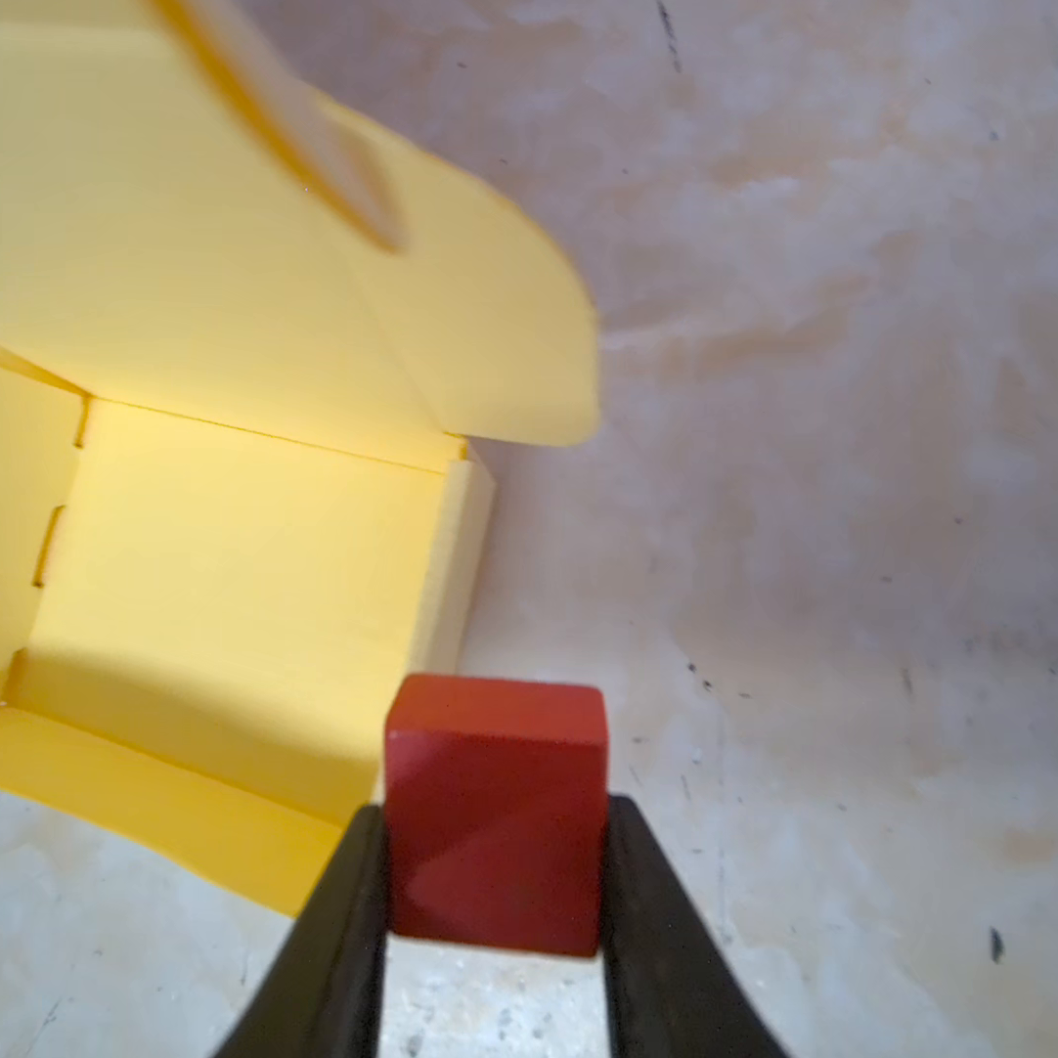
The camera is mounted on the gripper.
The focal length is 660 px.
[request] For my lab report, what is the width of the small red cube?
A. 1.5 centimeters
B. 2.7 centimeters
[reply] B.
